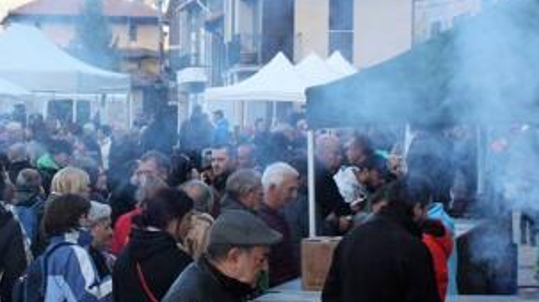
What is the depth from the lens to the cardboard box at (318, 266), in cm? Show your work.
Edge pixels: (326, 236), (306, 290)
True size parallel to the image plane ≈ 32.9 cm
Size in pixels = √((326 - 306)² + (290 - 236)²) = 58 px
Focal length ≈ 1370 px
Distance = focal length × true size / size in pixels = 1370 × 32.9 / 58 = 777.1 cm
